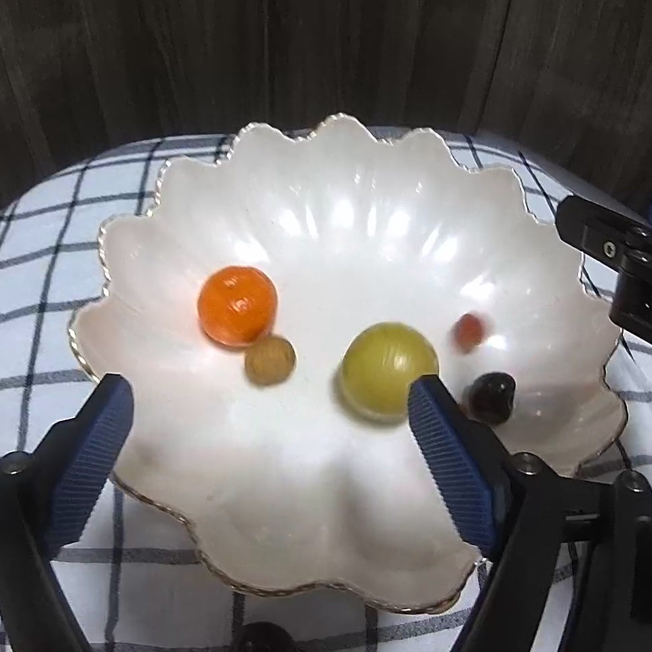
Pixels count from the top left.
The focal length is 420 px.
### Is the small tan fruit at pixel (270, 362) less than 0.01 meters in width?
no

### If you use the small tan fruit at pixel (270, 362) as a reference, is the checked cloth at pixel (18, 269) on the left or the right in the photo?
left

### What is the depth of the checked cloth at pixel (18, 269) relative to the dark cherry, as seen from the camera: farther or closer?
farther

